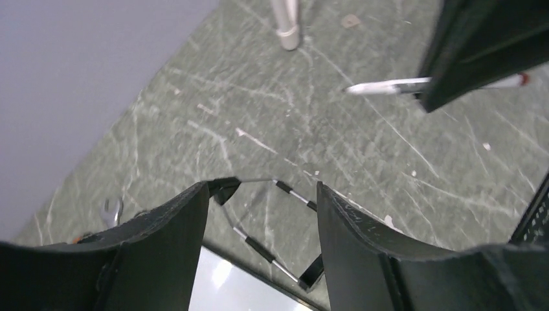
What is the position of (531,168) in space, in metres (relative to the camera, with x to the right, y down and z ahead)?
(0.345, 0.015, 0.371)

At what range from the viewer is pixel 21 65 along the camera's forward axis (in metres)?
0.456

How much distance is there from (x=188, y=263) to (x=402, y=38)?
535mm

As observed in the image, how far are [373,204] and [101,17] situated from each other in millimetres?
576

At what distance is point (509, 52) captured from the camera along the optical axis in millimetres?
164

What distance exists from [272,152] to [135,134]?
1.025 feet

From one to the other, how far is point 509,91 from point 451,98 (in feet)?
1.100

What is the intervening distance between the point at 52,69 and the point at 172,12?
263 millimetres

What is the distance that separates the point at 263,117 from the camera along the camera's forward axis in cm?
51.7

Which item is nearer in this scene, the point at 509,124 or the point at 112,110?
the point at 509,124

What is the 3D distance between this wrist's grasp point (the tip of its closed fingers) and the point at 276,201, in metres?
0.306

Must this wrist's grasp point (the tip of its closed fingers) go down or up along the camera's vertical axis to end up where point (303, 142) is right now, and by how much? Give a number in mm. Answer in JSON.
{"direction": "up", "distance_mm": 42}

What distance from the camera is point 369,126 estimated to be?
455 millimetres

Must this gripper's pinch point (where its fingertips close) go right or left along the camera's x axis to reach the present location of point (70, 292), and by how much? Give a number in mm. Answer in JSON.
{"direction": "left", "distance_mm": 32}

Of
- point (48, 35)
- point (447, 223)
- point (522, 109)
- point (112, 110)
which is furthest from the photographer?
point (112, 110)

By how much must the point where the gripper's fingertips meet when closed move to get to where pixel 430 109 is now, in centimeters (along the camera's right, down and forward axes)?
(11.5, -5.0, 4.3)

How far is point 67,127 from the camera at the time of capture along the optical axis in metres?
0.557

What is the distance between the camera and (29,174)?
0.545m

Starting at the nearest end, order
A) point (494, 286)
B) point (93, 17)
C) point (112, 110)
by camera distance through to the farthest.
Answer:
point (494, 286), point (93, 17), point (112, 110)

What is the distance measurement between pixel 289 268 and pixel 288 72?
1.153 ft

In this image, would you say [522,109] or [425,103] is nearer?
[425,103]

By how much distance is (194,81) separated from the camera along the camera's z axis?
59.9 cm

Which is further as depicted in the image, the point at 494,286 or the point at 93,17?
the point at 93,17

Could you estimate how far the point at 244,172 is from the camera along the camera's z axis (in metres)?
0.486

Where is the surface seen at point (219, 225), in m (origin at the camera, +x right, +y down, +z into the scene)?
(-0.089, 0.113, 0.462)

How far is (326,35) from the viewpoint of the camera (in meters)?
0.548

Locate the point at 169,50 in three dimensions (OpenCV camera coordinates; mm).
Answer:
(-243, -249, 646)
